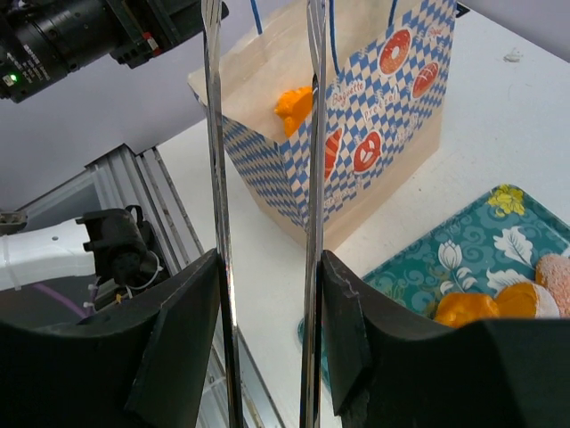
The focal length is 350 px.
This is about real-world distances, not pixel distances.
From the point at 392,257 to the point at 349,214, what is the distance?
0.286 feet

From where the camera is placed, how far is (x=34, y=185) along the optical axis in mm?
703

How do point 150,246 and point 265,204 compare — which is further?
point 150,246

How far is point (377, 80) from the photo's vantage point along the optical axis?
0.361m

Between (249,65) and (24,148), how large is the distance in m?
0.503

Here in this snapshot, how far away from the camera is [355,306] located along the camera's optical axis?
0.086 metres

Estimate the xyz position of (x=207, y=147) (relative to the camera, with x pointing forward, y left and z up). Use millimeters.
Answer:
(711, 158, 146)

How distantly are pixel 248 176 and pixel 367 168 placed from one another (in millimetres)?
152

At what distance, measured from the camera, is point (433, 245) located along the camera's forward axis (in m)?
0.494

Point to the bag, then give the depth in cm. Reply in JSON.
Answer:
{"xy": [356, 143], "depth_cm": 38.3}

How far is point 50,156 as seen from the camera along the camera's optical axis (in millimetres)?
674

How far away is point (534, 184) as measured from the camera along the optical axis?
0.505m

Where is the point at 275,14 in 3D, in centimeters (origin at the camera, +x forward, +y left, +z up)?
(38.9, 1.1, 23.0)

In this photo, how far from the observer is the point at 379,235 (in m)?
0.522

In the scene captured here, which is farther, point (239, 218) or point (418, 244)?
point (239, 218)

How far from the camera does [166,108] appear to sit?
720 mm

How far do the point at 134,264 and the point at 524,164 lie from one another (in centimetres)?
59.2

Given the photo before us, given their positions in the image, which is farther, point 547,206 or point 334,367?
point 547,206
